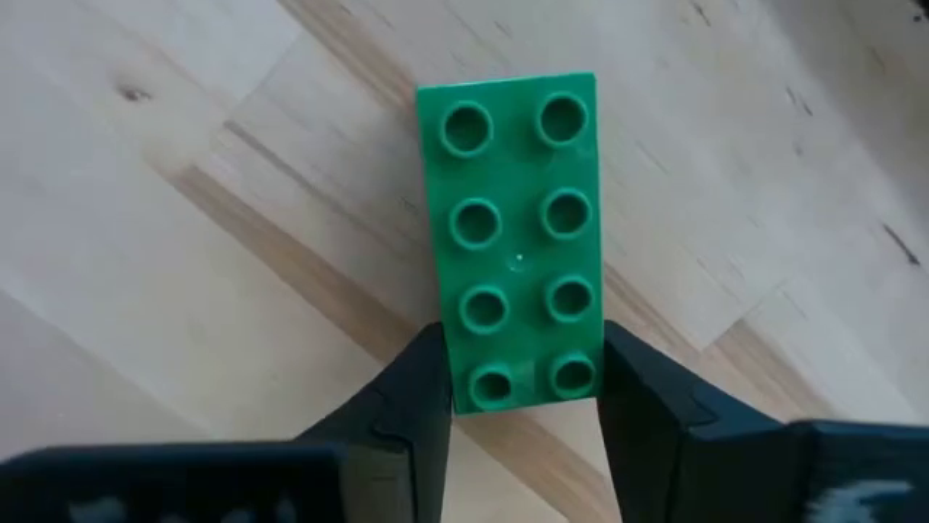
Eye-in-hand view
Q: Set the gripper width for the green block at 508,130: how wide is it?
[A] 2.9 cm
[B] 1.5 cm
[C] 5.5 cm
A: A
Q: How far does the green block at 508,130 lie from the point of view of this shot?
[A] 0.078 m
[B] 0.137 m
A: A
